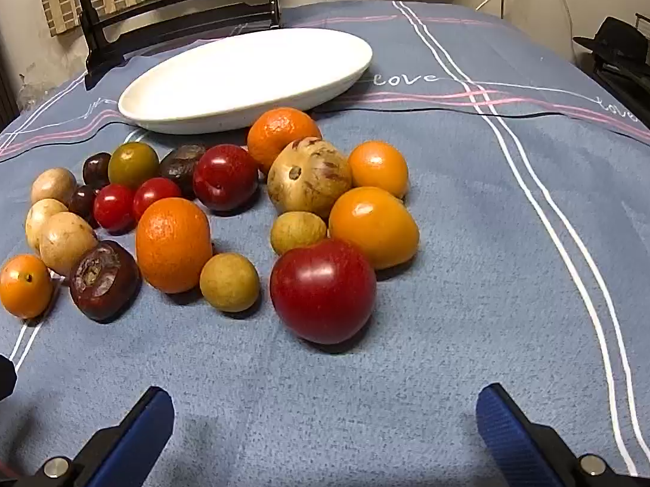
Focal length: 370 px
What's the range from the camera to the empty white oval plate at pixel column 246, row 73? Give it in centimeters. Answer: 35.2 cm.
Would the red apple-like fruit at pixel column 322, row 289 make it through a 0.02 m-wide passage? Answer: No.
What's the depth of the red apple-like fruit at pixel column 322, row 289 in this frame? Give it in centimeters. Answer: The red apple-like fruit at pixel column 322, row 289 sits about 12.9 cm away.
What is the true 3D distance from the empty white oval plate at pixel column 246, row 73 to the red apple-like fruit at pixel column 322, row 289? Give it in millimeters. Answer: Somewhere around 336 mm.
